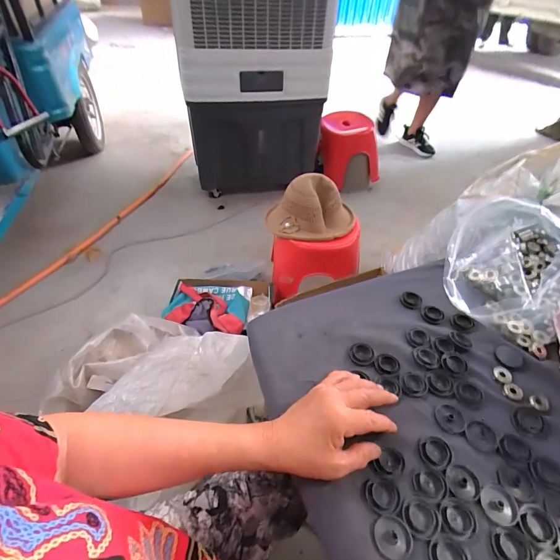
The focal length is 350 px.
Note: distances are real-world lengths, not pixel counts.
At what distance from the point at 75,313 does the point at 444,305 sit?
3.768 feet

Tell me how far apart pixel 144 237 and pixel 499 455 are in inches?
58.09

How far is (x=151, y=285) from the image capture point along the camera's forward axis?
126.4cm

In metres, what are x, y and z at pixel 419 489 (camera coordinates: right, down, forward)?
(0.141, 0.211, 0.349)

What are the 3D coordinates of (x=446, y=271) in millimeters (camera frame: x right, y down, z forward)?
(249, -13, 516)

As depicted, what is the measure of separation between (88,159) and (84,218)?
1.152ft

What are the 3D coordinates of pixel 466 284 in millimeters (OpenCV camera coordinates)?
(309, 7, 570)

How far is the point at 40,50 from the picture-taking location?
124.3 cm

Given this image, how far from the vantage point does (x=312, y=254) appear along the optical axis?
1.04m

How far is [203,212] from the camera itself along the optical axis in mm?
1649

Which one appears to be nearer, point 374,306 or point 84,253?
point 374,306

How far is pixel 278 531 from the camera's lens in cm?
43.8

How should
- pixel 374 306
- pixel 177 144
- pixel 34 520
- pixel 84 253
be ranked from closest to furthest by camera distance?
pixel 34 520, pixel 374 306, pixel 84 253, pixel 177 144

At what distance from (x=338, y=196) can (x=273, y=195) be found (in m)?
0.70

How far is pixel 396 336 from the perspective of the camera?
489 millimetres

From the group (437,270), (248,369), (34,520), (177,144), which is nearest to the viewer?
(34,520)

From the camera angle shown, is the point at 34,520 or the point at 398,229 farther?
the point at 398,229

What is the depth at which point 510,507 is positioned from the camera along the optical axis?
33.8 cm

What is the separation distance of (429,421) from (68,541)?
35.8cm

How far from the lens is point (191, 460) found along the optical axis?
339 mm

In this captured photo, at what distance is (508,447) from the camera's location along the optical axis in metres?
0.38

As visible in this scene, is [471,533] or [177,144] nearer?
[471,533]

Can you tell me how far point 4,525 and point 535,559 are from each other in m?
0.42
